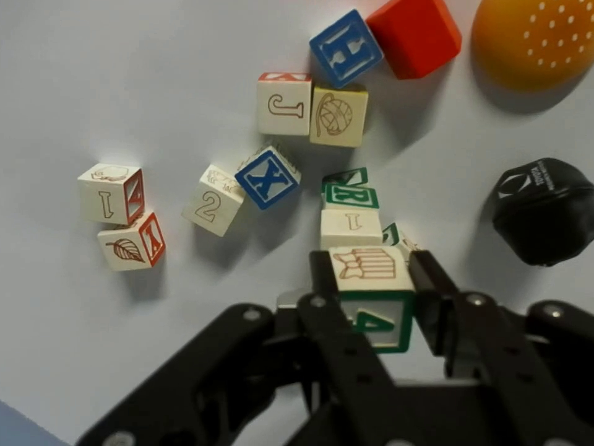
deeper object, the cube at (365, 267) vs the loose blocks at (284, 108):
loose blocks
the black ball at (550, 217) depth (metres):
0.25
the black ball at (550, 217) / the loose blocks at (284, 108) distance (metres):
0.16
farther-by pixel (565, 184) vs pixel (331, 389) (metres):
0.16
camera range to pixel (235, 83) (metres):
0.28
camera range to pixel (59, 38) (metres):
0.28
